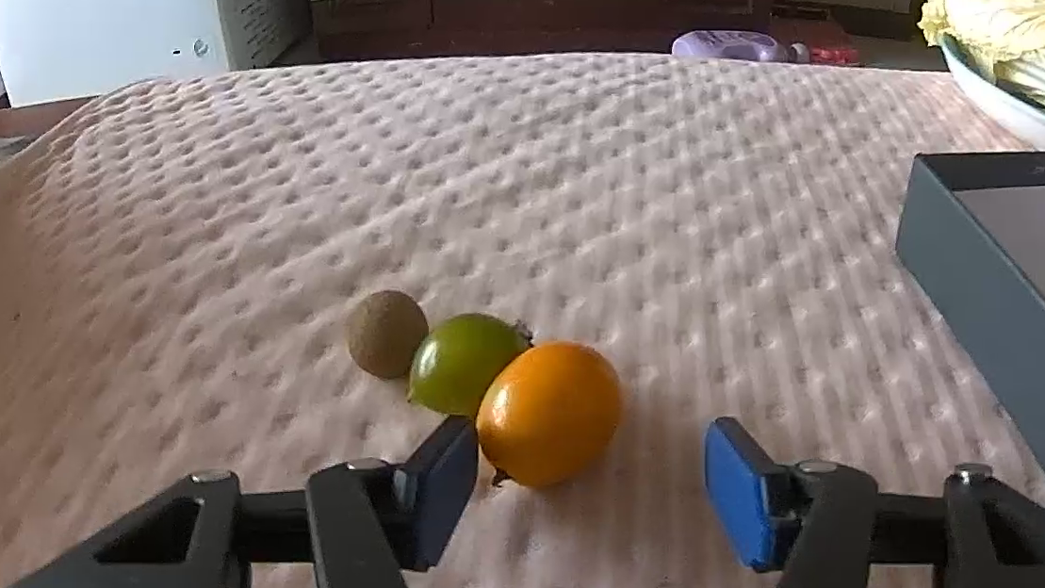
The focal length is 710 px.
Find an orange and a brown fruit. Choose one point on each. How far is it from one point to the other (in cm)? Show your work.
Orange: at (549, 411), depth ≈ 16.3 cm
Brown fruit: at (387, 326), depth ≈ 19.8 cm
Offset across the image ≈ 5.2 cm
Depth offset = 19.8 − 16.3 = 3.5 cm
Distance = √(offset across the image² + depth offset²) = √(5.2² + 3.5²) = 6.3 cm
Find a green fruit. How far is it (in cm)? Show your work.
Position in the image: (465, 351)
Opposite edges: (426, 407), (495, 318)
Size in pixels = √((495 − 426)² + (407 − 318)²) = 113 px
Actual size ≈ 3.0 cm
Distance from the camera = focal length × actual size ÷ size in pixels = 710 × 3.0 ÷ 113 = 18.8 cm
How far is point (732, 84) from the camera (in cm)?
37.9
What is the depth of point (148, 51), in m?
1.423
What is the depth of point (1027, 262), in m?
0.239
